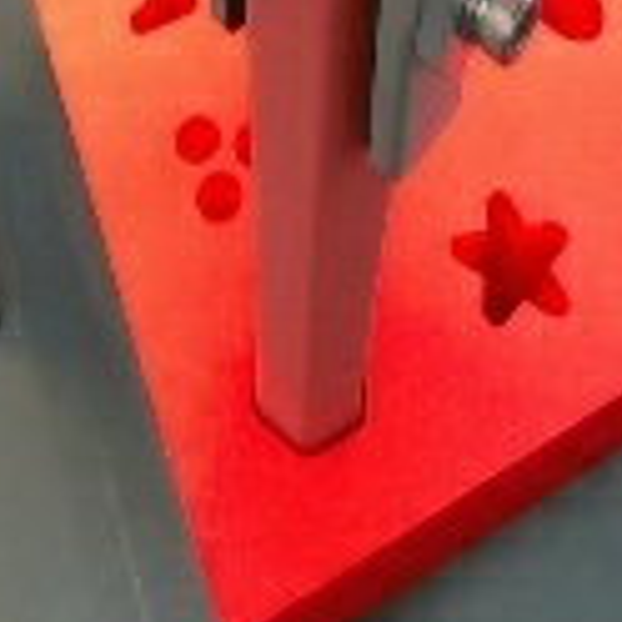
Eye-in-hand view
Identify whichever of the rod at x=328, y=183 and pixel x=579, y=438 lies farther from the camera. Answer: Pixel x=579, y=438, I'd say.
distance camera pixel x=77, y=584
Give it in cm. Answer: About 25.2 centimeters.
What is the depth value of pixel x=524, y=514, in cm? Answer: Somewhere near 26.4 centimeters.
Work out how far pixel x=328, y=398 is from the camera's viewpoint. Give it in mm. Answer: I'd estimate 203 millimeters.
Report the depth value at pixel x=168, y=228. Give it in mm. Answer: Roughly 247 millimeters from the viewpoint.
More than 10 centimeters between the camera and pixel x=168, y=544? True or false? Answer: True.
